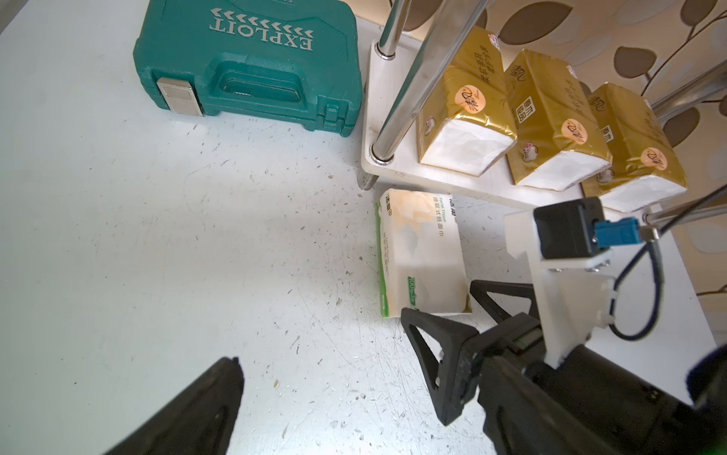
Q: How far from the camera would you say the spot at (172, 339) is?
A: 23.2 centimeters
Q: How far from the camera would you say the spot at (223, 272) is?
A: 26.2 centimeters
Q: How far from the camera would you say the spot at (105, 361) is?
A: 21.4 centimeters
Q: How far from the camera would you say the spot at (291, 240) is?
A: 29.3 centimeters
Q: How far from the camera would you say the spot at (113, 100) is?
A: 28.6 centimeters
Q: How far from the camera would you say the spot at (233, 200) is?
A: 28.9 centimeters
